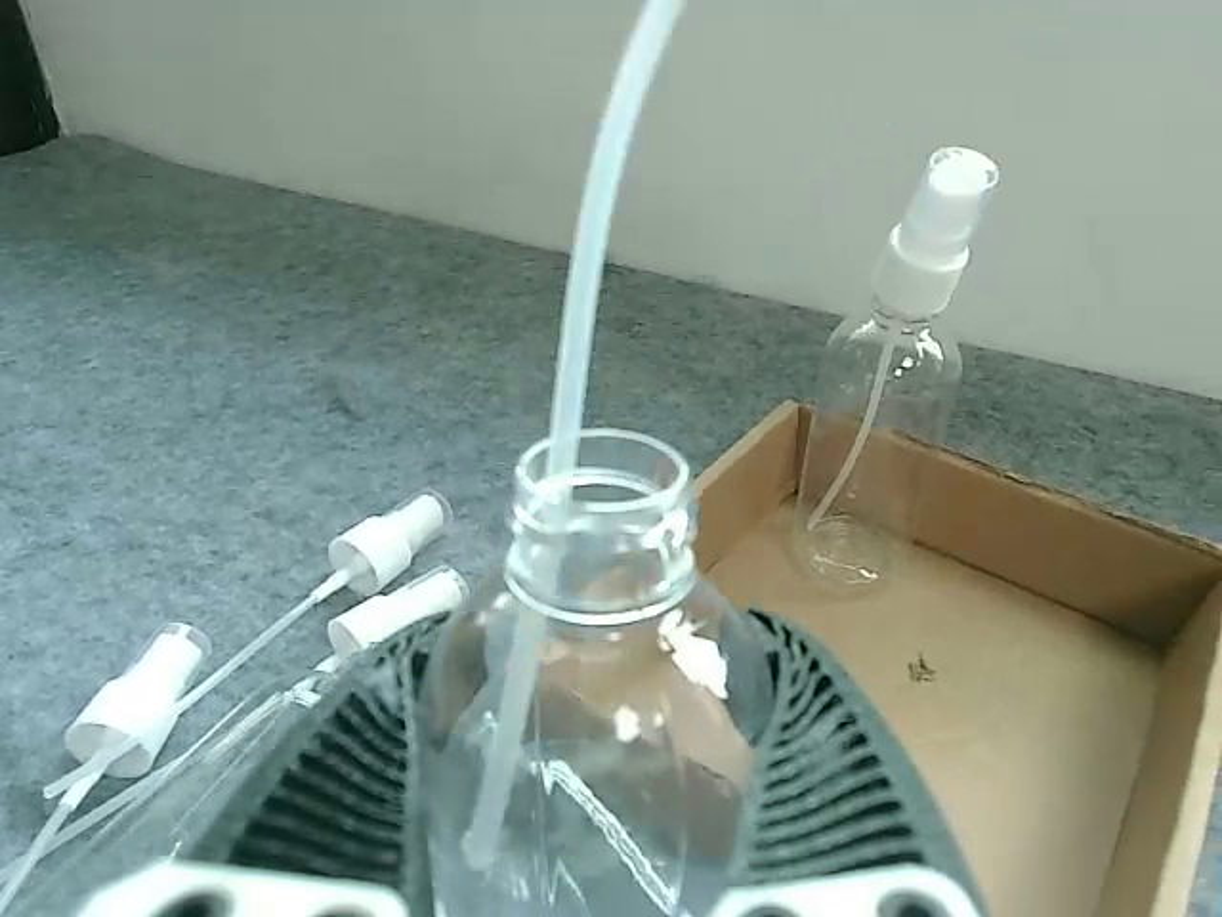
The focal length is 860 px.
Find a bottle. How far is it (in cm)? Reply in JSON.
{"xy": [888, 371], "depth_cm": 25.3}
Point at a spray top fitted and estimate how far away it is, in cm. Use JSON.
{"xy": [927, 253], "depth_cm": 22.6}
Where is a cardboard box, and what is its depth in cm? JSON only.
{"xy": [1058, 726], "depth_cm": 25.5}
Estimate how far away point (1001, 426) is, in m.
0.380
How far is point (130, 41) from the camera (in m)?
0.575
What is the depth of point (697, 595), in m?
0.105
